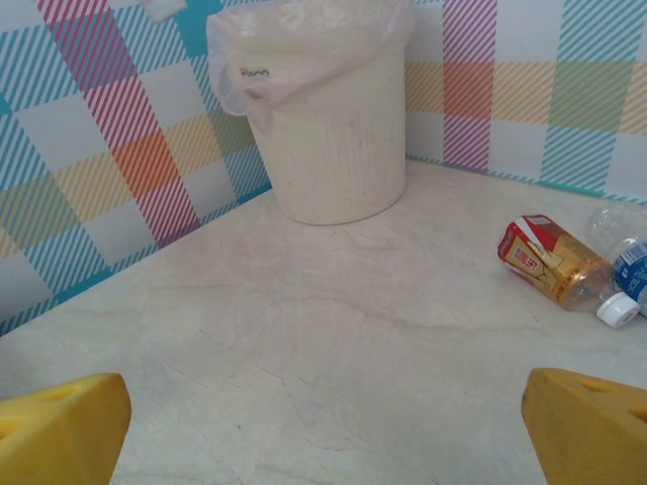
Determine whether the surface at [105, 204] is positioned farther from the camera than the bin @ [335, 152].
Yep.
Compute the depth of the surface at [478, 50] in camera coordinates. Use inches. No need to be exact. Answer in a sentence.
The depth is 24 in.
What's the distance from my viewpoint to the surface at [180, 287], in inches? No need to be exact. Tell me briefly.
22 in or so.
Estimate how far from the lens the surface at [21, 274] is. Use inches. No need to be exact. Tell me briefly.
Depth: 23 in.
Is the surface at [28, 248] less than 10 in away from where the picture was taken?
Nope.
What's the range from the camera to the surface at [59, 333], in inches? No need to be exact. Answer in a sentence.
I'd estimate 20 in.
